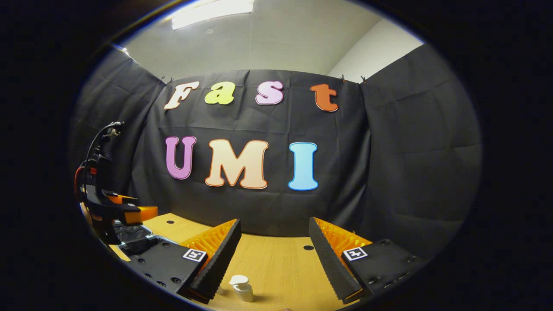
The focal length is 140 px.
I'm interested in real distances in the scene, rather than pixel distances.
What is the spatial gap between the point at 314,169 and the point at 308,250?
54.9cm

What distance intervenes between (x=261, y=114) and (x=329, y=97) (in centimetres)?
56.5

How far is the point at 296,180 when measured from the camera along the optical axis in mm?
791

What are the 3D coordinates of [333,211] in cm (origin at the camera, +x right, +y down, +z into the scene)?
(36.6, 38.4, 78.5)

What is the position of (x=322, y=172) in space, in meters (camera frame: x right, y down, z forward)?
(0.274, 0.094, 0.803)

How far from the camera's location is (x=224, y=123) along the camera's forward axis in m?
0.853

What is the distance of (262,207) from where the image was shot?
762 mm

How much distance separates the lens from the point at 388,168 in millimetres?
652

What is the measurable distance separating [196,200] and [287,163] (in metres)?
0.641

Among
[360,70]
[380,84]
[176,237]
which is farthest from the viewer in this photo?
[360,70]

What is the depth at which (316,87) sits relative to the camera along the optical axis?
94.3cm

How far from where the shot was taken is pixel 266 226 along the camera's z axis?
0.753 meters

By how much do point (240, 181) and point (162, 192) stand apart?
0.665 m

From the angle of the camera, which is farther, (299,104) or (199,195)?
(299,104)

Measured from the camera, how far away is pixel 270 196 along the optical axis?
30.35 inches

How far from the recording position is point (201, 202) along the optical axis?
74.2 cm

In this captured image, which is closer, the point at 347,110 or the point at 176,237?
the point at 176,237
